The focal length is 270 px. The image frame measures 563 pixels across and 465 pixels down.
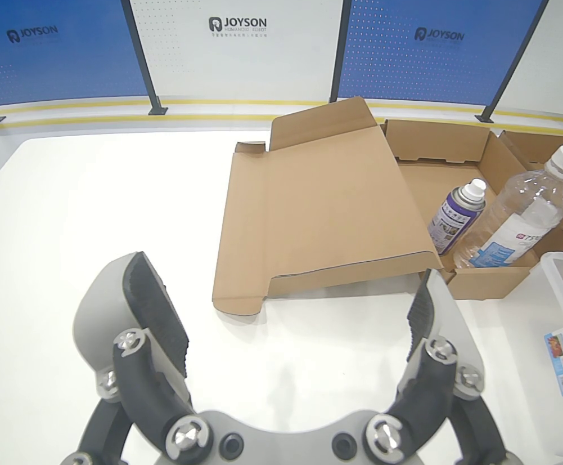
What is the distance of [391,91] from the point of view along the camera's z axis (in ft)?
7.425

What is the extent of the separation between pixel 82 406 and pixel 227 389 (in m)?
0.146

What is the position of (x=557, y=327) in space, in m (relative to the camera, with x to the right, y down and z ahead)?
(0.262, 0.088, 0.227)

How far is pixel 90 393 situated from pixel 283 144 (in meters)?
0.458

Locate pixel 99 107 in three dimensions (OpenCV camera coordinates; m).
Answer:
(-1.520, -1.042, 2.276)

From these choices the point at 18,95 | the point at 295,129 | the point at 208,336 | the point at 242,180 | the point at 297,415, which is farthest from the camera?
the point at 18,95

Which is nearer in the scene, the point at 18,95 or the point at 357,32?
the point at 357,32

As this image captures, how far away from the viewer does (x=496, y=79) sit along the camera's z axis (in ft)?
7.076

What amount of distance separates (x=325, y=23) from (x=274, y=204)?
6.743 feet

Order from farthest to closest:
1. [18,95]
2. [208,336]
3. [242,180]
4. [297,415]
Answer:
[18,95] > [242,180] > [208,336] > [297,415]

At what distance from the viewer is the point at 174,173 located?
483mm

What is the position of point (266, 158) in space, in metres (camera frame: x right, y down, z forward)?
(-0.026, -0.134, 0.504)

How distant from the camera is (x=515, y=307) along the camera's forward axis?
28.4 cm

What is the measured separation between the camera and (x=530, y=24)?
183.4cm

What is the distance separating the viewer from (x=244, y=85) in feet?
7.243

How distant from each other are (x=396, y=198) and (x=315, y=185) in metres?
0.121

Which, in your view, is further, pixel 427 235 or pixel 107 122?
pixel 107 122

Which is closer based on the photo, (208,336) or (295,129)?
(208,336)

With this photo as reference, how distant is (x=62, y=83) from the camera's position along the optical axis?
2.115m

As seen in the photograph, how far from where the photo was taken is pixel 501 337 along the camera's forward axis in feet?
0.988

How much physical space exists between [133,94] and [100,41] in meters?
0.395

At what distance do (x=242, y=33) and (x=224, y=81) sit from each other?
0.363 meters

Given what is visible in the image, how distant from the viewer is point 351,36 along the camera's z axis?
1.959m
